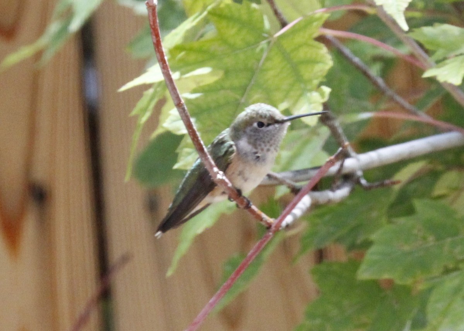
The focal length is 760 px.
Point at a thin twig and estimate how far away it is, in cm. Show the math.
Location: (373, 77)
Opposite edges: (324, 36), (427, 116)
Apparent size = √((427 - 324)² + (116 - 36)²) = 130 px
Real size ≈ 6.1 cm
Distance = focal length × real size / apparent size = 760 × 6.1 / 130 = 35.7 cm
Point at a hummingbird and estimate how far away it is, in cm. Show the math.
Location: (233, 160)
Opposite edges: (155, 234), (324, 111)
Apparent size = √((324 - 155)² + (234 - 111)²) = 209 px
Real size ≈ 7.7 cm
Distance = focal length × real size / apparent size = 760 × 7.7 / 209 = 28.0 cm
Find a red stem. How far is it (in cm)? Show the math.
Location: (373, 43)
Opposite edges: (320, 28), (426, 67)
Apparent size = √((426 - 320)² + (67 - 28)²) = 113 px
Real size ≈ 4.7 cm
Distance = focal length × real size / apparent size = 760 × 4.7 / 113 = 31.6 cm
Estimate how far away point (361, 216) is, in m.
0.362
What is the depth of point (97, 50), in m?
0.458
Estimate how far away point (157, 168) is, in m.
0.398
